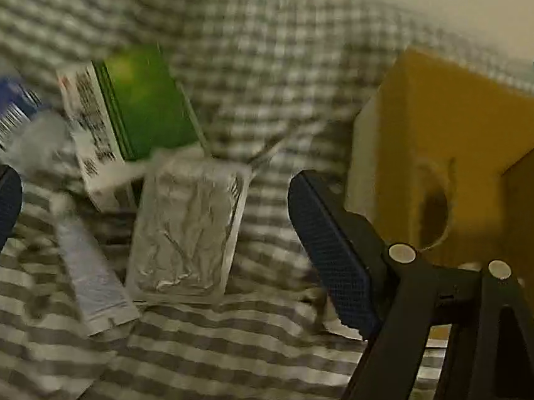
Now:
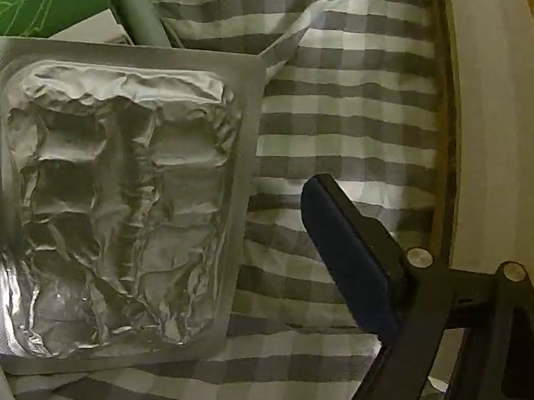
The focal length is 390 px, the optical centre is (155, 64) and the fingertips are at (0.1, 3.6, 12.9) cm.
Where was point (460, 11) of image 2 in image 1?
[356, 154]
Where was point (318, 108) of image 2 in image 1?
[275, 194]
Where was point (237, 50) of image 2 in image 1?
[239, 161]
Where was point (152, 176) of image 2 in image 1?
[207, 208]
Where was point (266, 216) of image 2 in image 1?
[243, 244]
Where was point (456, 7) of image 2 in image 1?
[354, 151]
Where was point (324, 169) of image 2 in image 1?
[274, 223]
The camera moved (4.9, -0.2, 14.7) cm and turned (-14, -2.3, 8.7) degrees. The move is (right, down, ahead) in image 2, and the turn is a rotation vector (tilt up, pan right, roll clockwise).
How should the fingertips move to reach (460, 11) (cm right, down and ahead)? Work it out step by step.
Match in image 1: (356, 154)
Lens distortion: too large to triangulate
Estimated depth ~ 11.6 cm
Right of the camera ~ 11.9 cm
Down from the camera ~ -2.1 cm
Offset = (right, down, depth) - fingertips = (11.9, -2.1, 11.6) - (0.1, 3.6, 12.9) = (11.8, -5.7, -1.3) cm
Would closing now pinch that exact spot? no
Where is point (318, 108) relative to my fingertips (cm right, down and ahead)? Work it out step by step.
Match in image 1: (275, 194)
Lens distortion: too large to triangulate
Estimated depth ~ 14.3 cm
Right of the camera ~ 6.4 cm
Down from the camera ~ 1.7 cm
Offset = (right, down, depth) - fingertips = (6.4, 1.7, 14.3) - (0.1, 3.6, 12.9) = (6.3, -1.9, 1.4) cm
Would closing now pinch that exact spot? no
